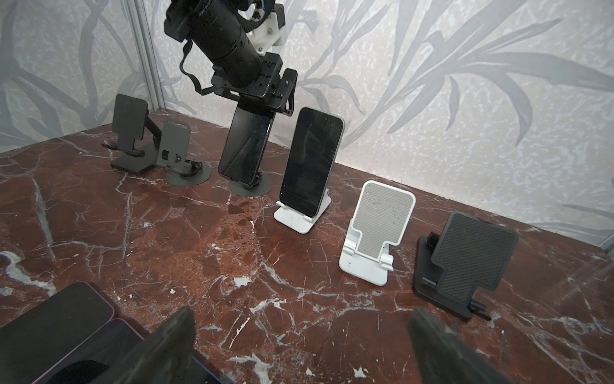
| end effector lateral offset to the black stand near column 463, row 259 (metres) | right by 0.19 |
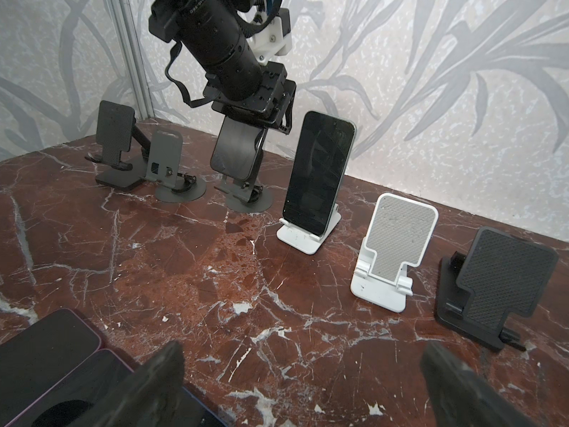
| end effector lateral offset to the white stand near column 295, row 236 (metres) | left by 0.01 |
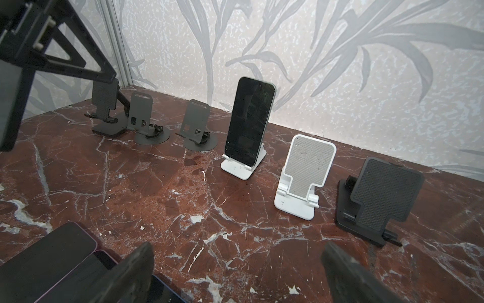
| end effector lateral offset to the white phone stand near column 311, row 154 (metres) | right by 0.12 |
